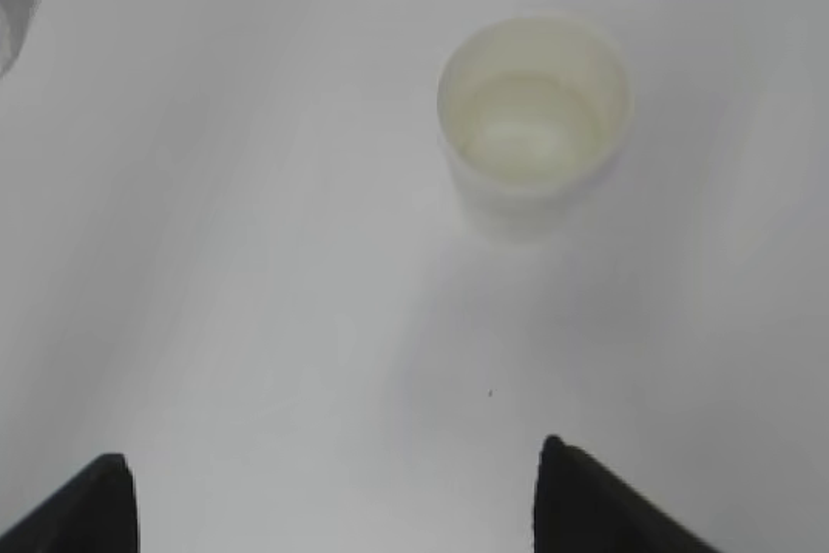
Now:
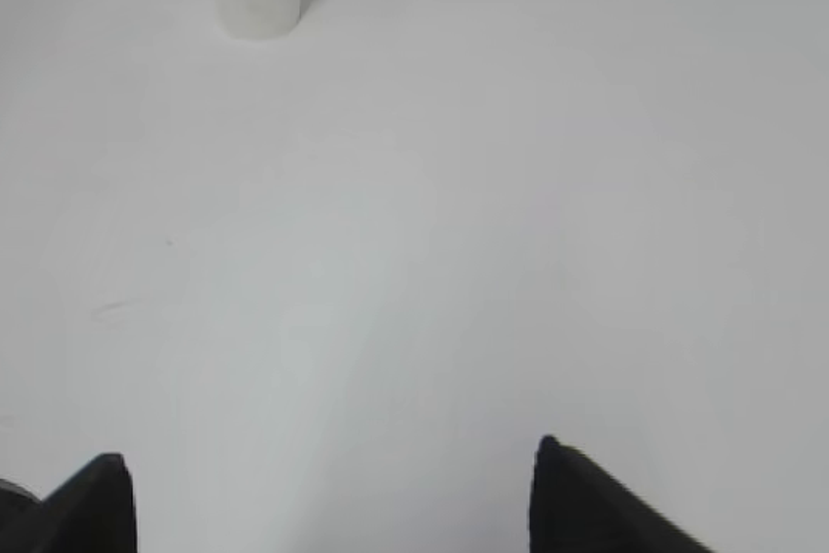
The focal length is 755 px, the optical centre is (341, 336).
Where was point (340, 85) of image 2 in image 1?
[628, 331]
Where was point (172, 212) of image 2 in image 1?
[404, 541]
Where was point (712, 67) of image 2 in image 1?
out of view
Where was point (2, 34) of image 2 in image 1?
[198, 226]
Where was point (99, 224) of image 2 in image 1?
[321, 552]
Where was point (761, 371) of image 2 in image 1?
out of view
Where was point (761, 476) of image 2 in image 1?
out of view
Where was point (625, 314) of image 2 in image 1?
out of view
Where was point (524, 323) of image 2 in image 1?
out of view
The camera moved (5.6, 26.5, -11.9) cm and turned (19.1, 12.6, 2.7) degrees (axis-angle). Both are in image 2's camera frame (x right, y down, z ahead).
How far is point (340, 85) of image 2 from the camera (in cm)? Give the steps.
Match in image 1: (628, 331)
Lens distortion: small
Corrected for the turn = (628, 331) rotated by (-19.1, -12.6, -2.7) degrees = (464, 575)
Shift in y = 575 - 85 = 490 px
Pixels from centre = 575 - 336 = 239 px
Depth = (focal length · move down - pixels from centre · move ahead) / shift = (755 · 26.5 - 239 · (-11.9)) / 490 = (20007.5 - (-2844.1)) / 490 = 22851.6 / 490 = 46.6 cm
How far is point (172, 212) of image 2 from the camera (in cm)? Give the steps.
Match in image 1: (404, 541)
Lens distortion: small
Corrected for the turn = (404, 541) rotated by (-19.1, -12.6, -2.7) degrees = (250, 854)
Shift in y = 854 - 212 = 642 px
Pixels from centre = 854 - 336 = 518 px
Depth = (focal length · move down - pixels from centre · move ahead) / shift = (755 · 26.5 - 518 · (-11.9)) / 642 = (20007.5 - (-6164.2)) / 642 = 26171.7 / 642 = 40.8 cm
